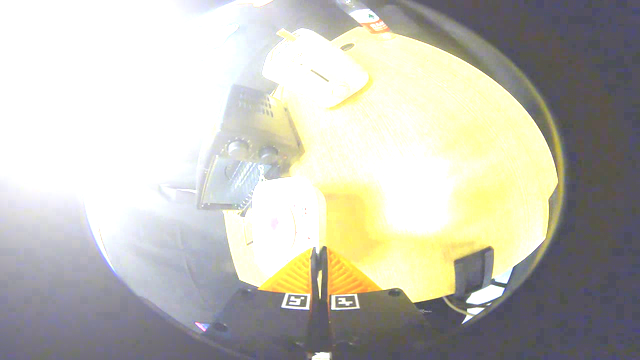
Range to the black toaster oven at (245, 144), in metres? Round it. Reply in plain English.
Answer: I'd estimate 0.26 m.
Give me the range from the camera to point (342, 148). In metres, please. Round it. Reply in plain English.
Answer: Looks like 0.29 m.
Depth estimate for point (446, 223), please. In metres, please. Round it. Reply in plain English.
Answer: The depth is 0.15 m.
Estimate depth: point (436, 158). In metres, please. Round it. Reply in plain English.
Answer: The depth is 0.18 m.
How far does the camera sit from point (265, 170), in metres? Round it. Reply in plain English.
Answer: The depth is 0.35 m.
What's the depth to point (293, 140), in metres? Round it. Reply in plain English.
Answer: Roughly 0.33 m.
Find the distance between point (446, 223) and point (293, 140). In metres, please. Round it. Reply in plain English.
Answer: Straight line: 0.33 m.
